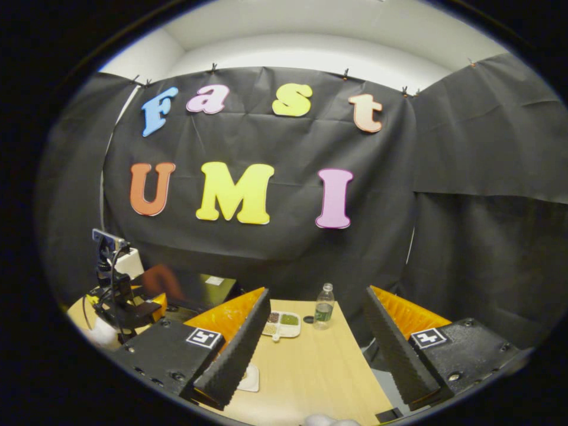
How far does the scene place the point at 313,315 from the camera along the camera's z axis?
2.205 ft

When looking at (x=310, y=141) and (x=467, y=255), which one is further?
(x=310, y=141)

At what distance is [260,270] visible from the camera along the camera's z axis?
849 mm

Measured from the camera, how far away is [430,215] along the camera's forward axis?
2.238 feet

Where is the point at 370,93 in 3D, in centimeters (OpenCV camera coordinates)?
(44.7, -77.3, 77.3)

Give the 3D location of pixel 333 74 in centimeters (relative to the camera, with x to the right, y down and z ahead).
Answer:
(23.6, -91.3, 77.8)

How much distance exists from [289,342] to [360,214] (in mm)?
697

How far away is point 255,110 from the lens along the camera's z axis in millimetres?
802

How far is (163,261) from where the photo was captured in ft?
2.38

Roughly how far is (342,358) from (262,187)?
2.717 feet

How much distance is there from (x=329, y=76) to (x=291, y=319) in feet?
4.52

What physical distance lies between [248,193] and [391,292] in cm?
97.7

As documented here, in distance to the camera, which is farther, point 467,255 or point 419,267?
point 419,267

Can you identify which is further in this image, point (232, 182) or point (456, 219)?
point (232, 182)

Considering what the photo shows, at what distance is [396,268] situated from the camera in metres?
0.84

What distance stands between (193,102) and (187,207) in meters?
0.64

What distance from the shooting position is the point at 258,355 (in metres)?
0.43

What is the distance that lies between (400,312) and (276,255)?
30.48 inches

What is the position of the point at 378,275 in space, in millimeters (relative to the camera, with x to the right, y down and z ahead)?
(486, 374, 846)

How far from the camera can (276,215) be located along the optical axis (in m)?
0.84

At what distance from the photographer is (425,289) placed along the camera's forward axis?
630 millimetres
